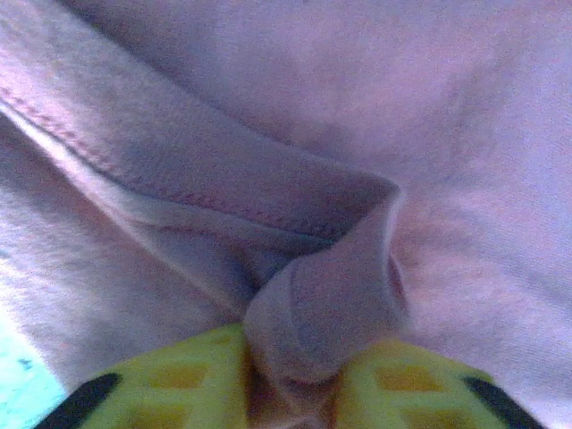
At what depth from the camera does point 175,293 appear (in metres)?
0.093

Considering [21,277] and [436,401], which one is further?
[21,277]

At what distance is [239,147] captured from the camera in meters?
0.081

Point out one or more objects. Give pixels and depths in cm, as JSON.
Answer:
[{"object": "pink t-shirt", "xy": [313, 313], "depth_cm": 7.0}]

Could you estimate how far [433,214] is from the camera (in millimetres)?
85

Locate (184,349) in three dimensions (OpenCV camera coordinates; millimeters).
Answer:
(-21, 29, 73)

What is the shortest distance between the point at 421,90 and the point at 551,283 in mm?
63

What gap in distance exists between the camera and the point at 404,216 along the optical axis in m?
0.085

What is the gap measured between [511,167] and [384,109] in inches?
1.39

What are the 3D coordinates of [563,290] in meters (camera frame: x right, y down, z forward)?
(0.075, 0.021, 0.093)

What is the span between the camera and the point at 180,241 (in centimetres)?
8.4

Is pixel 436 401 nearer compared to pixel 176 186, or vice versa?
pixel 436 401

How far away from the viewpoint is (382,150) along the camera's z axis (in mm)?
84

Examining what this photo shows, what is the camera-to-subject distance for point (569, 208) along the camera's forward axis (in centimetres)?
9.0

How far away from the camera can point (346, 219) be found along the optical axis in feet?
0.279

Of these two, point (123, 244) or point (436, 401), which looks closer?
point (436, 401)

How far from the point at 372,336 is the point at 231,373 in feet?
0.092
